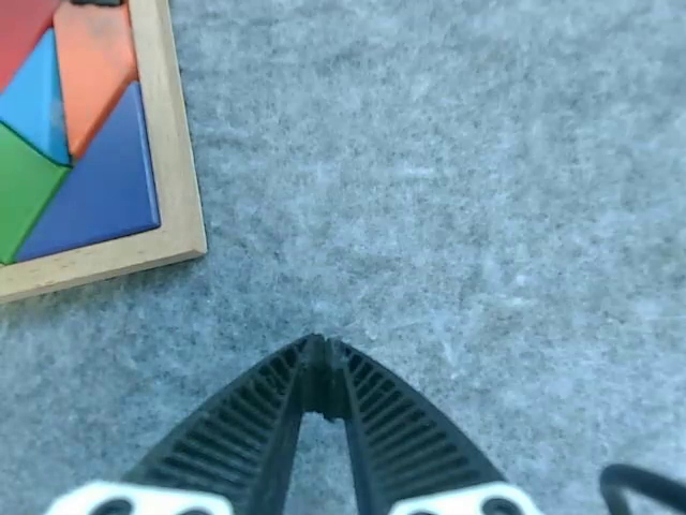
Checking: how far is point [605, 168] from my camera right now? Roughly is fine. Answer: about 13 cm
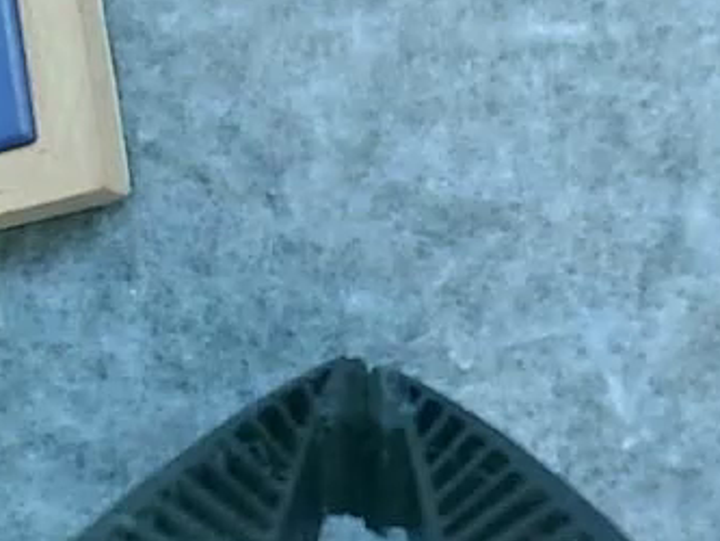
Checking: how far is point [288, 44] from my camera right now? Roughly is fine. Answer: about 15 cm
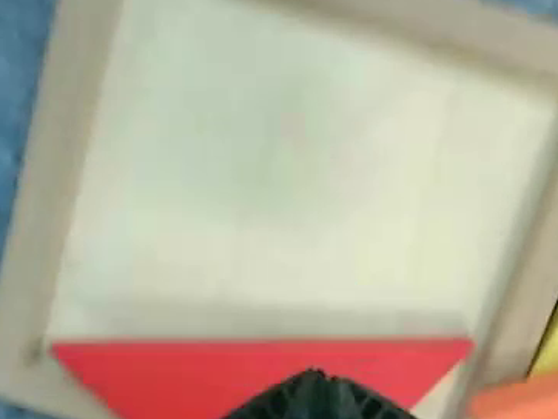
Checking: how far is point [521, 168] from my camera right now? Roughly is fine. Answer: about 15 cm
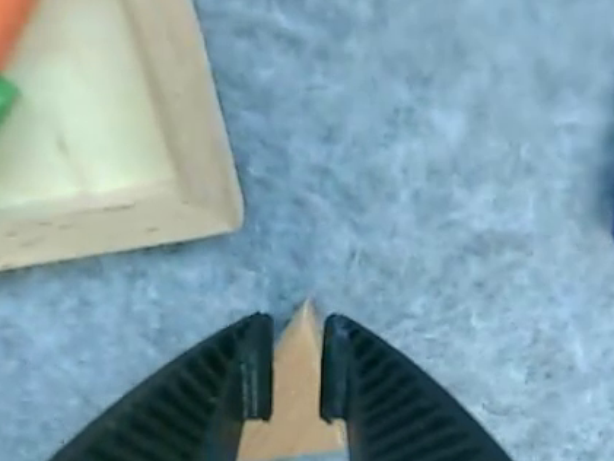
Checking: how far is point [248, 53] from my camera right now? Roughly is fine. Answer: about 12 cm
